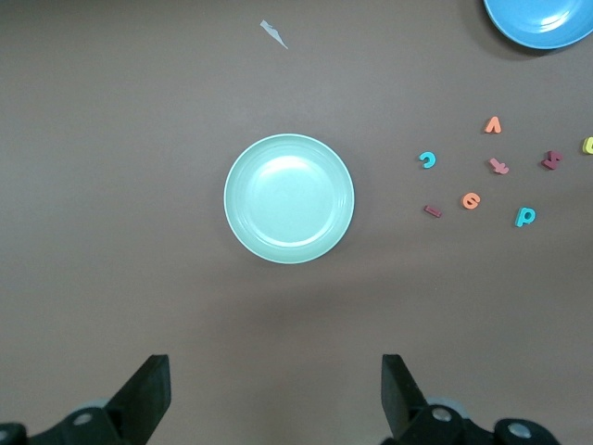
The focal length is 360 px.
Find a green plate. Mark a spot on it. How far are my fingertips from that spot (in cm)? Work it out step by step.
Where the fingertips would meet: at (276, 362), depth ≈ 16.4 cm
Green plate: at (289, 190), depth ≈ 56.0 cm
Forward = object depth - fingertip depth = 56.0 - 16.4 = 39.6 cm
Right of the fingertips ≈ -0.5 cm
Down from the fingertips ≈ -11.8 cm
Distance = √(forward² + right² + down²) = √(39.6² + (-0.5)² + (-11.8)²) = 41.3 cm
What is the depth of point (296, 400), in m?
0.62
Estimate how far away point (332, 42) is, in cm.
53.4
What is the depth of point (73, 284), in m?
0.59
